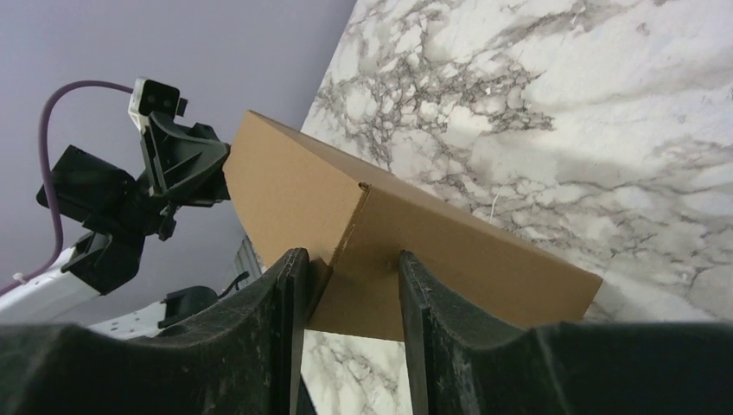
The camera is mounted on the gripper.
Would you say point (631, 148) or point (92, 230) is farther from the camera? point (92, 230)
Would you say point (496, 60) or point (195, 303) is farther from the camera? point (195, 303)
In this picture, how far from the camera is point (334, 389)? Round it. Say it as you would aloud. forty-two centimetres
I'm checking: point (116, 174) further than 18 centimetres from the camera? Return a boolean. true
